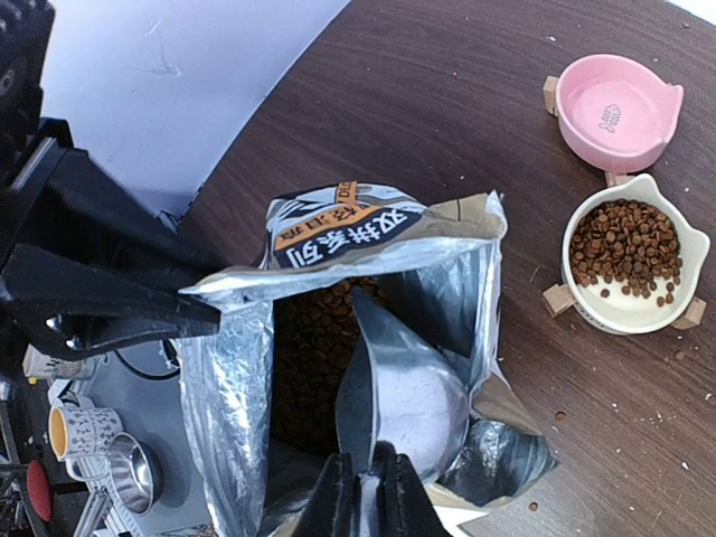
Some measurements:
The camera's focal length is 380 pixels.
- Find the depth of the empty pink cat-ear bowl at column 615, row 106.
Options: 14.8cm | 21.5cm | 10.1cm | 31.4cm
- 31.4cm
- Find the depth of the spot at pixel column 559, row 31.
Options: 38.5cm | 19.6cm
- 38.5cm
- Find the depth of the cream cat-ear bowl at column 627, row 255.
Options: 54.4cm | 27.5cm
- 27.5cm
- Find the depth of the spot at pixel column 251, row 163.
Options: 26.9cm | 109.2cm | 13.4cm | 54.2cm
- 54.2cm
